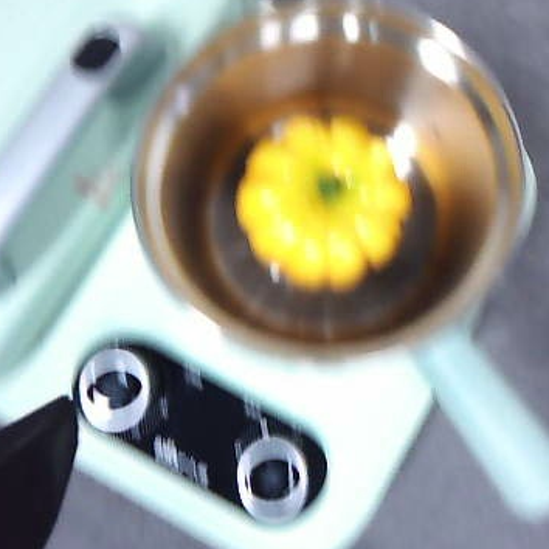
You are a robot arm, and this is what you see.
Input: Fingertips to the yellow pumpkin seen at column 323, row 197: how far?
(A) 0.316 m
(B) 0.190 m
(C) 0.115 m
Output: B
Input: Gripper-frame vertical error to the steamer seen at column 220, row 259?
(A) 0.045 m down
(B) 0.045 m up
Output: A
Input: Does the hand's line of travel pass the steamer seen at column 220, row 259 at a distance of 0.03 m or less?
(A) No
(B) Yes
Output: A
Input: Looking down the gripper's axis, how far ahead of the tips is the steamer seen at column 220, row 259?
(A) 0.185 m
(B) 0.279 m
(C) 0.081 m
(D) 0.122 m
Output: A
